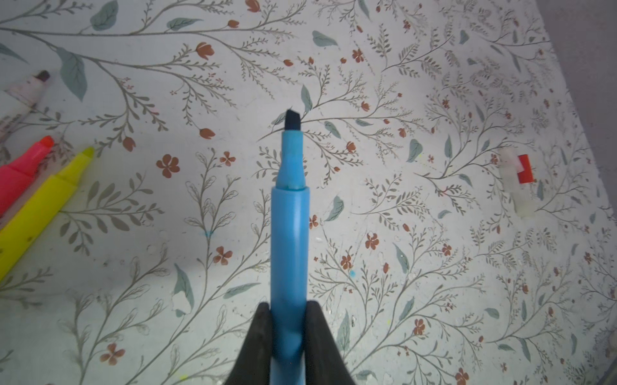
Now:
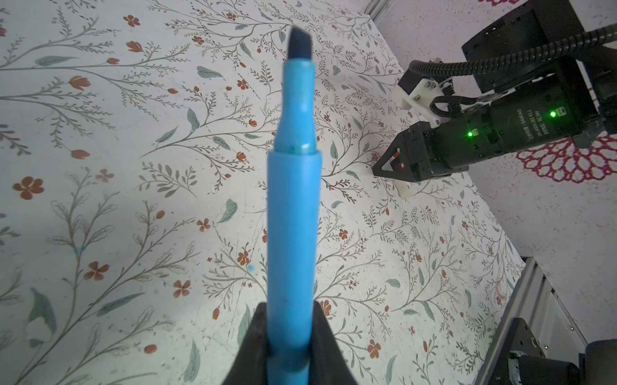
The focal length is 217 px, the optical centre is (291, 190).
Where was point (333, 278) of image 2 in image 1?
[431, 296]
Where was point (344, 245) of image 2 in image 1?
[445, 262]
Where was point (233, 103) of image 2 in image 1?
[346, 80]
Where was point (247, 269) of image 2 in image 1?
[349, 274]
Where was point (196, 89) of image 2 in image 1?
[310, 60]
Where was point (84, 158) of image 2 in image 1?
[210, 138]
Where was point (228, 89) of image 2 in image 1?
[343, 61]
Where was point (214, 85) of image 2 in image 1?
[329, 55]
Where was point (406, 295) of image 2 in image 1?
[504, 329]
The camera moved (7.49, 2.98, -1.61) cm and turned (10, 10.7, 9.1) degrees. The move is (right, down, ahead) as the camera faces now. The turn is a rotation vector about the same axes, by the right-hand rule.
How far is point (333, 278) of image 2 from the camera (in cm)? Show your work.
Match in image 1: (431, 296)
Lens distortion: small
Without the rotation = (431, 296) rotated by (-10, -10.7, -9.1) degrees = (406, 312)
Shift in x = 406 - 333 = 73 px
Pixels from centre = 406 - 291 = 115 px
Depth = (focal length · move right - pixels from centre · move ahead) / shift = (217 · 7.49 - 115 · (-1.61)) / 73 = (1625.33 - (-185.15)) / 73 = 1810.48 / 73 = 24.8 cm
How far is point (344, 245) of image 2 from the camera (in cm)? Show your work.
Match in image 1: (445, 262)
Lens distortion: small
Without the rotation = (445, 262) rotated by (-10, -10.7, -9.1) degrees = (409, 274)
Shift in x = 409 - 344 = 65 px
Pixels from centre = 409 - 291 = 118 px
Depth = (focal length · move right - pixels from centre · move ahead) / shift = (217 · 7.49 - 118 · (-1.61)) / 65 = (1625.33 - (-189.98)) / 65 = 1815.31 / 65 = 27.9 cm
